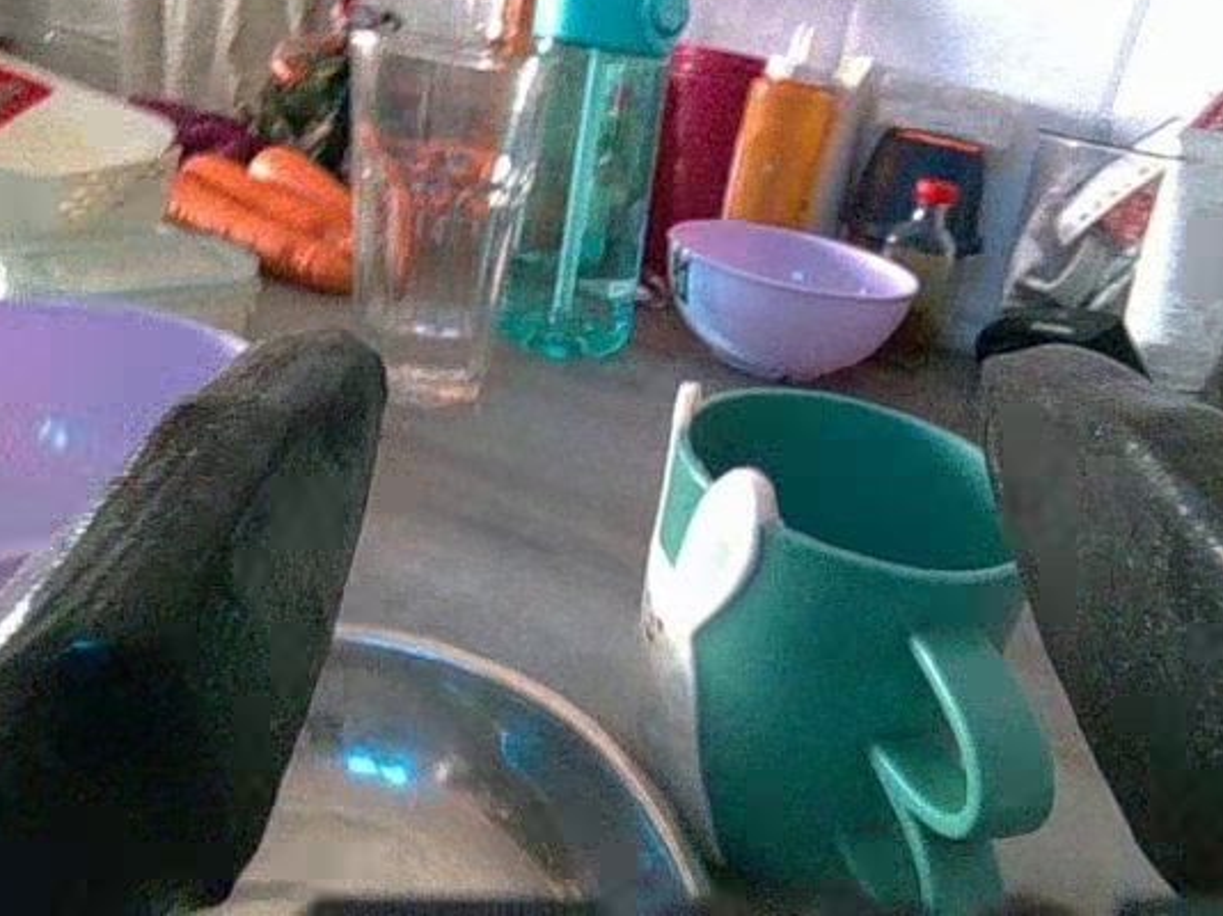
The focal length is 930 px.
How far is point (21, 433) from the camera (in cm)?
26.8
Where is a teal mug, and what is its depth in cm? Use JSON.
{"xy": [843, 727], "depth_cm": 17.0}
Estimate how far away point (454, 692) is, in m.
0.209
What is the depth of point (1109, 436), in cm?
7.4
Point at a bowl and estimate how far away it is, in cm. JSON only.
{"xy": [791, 308], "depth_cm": 45.8}
